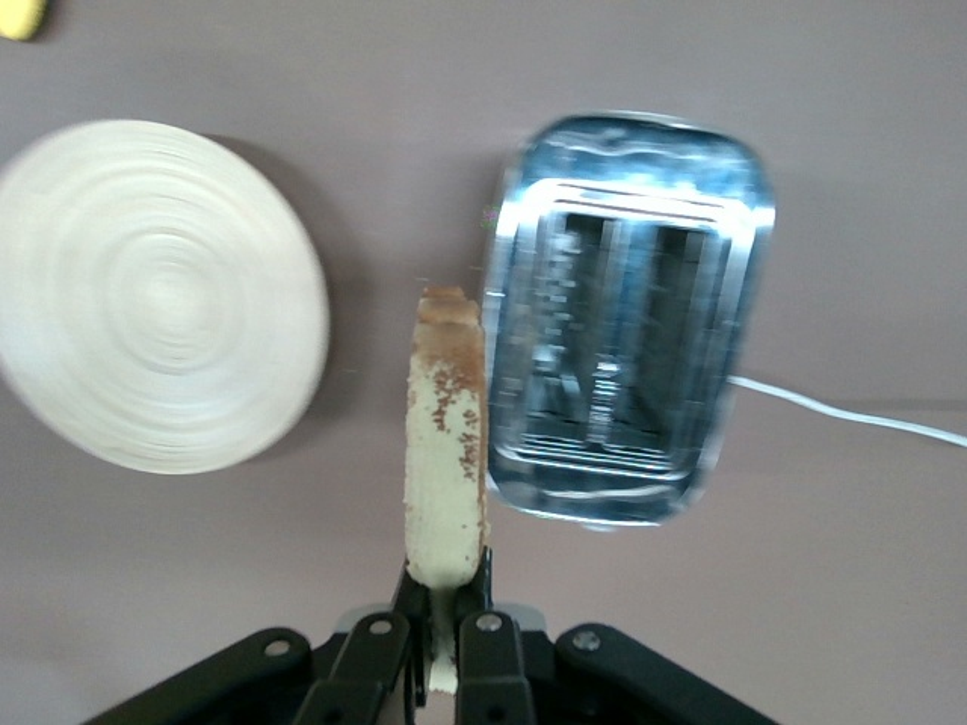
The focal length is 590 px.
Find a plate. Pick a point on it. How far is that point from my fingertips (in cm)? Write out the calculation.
Where the fingertips would meet: pixel (448, 577), depth: about 16.4 cm
Plate: pixel (151, 295), depth: about 52.1 cm
Forward = object depth - fingertip depth = 52.1 - 16.4 = 35.7 cm
Right of the fingertips: about -29.0 cm
Down from the fingertips: about -12.2 cm
Total distance = sqrt(forward^2 + right^2 + down^2) = sqrt(35.7^2 + (-29.0)^2 + (-12.2)^2) = 47.6 cm
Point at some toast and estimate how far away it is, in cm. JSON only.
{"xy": [446, 455], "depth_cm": 13.7}
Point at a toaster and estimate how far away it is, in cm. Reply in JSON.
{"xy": [629, 319], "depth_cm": 36.1}
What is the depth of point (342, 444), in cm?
56.3
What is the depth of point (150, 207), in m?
0.49
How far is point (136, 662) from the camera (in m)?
0.63
